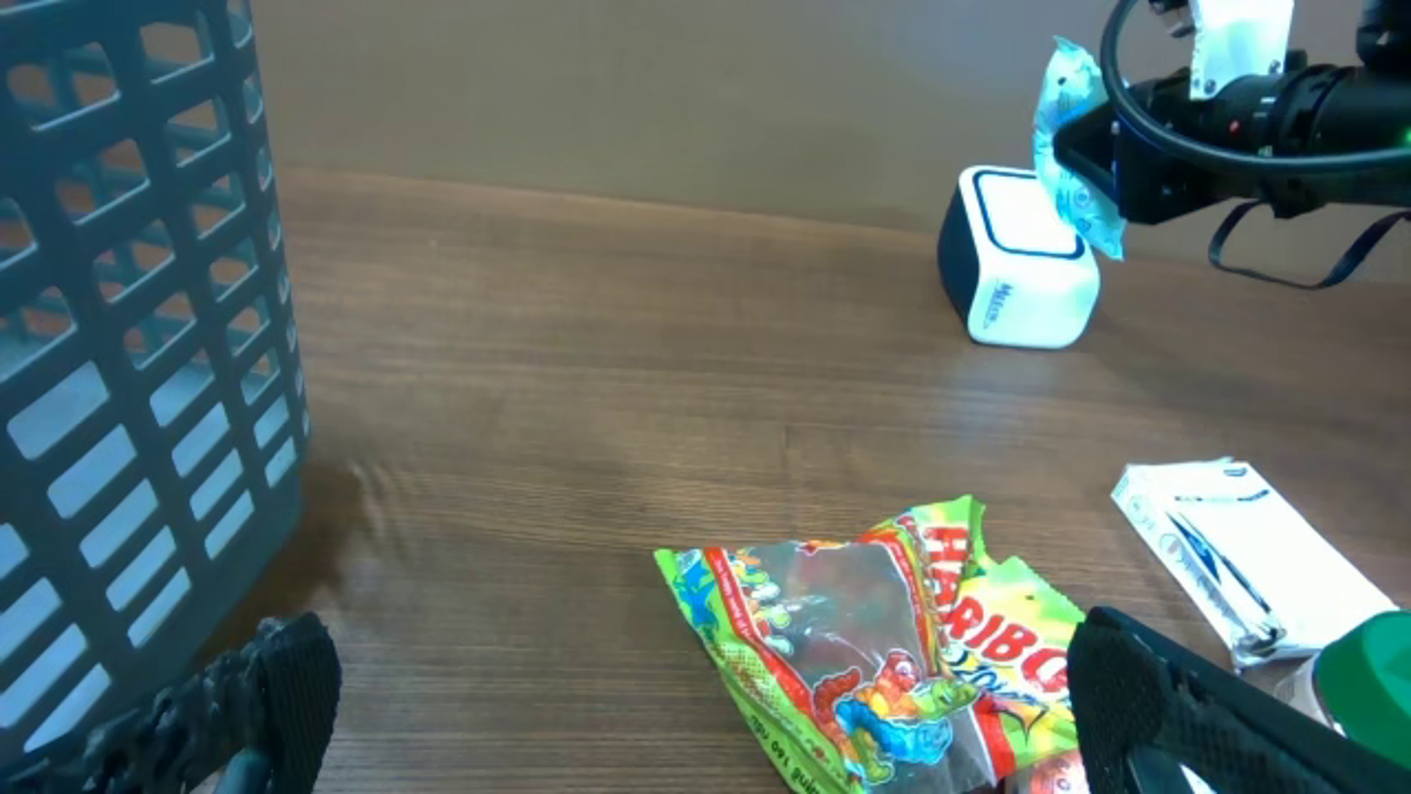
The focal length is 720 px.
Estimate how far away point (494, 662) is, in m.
0.289
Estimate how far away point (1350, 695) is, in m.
0.249
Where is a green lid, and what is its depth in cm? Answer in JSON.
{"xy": [1363, 662], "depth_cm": 24.8}
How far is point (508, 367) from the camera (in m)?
0.434
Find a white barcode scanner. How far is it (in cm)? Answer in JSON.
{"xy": [1021, 279], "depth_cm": 48.4}
